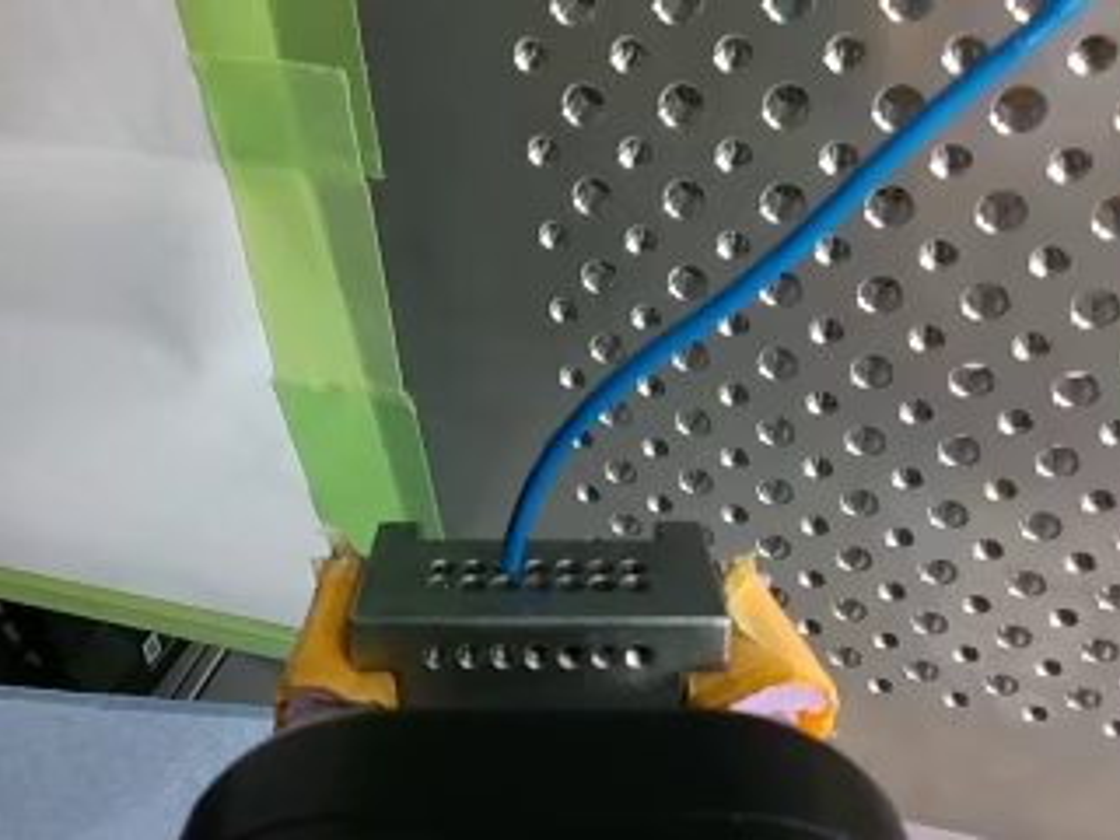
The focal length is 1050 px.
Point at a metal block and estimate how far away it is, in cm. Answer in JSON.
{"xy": [582, 635], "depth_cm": 11.4}
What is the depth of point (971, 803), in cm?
32.8
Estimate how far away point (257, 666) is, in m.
0.940
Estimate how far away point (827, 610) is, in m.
0.290
